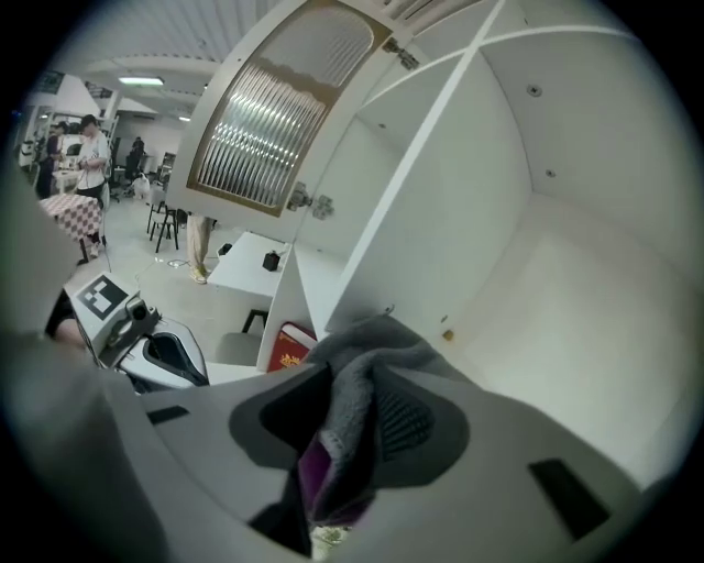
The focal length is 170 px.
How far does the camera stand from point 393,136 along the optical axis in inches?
11.47

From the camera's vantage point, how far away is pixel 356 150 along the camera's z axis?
0.305 metres

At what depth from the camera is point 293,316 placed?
471 mm

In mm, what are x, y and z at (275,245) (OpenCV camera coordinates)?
(-878, -393, 1715)

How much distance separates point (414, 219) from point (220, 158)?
37.1cm

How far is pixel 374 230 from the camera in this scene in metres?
0.111

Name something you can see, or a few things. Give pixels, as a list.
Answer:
- cloth (349,400)

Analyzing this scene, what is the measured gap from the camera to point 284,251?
138.5 cm

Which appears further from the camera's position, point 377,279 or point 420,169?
point 377,279

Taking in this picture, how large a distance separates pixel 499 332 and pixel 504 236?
147 millimetres

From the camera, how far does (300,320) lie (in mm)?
491

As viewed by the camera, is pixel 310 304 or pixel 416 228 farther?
pixel 310 304

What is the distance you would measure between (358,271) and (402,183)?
0.068 m

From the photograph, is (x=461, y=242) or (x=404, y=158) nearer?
(x=404, y=158)

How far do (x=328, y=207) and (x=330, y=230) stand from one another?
54 millimetres

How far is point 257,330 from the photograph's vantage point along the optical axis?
1022mm

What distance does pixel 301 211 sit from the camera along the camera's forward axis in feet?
1.097

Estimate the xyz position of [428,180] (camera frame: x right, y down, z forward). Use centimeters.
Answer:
(5.3, -7.2, 10.3)
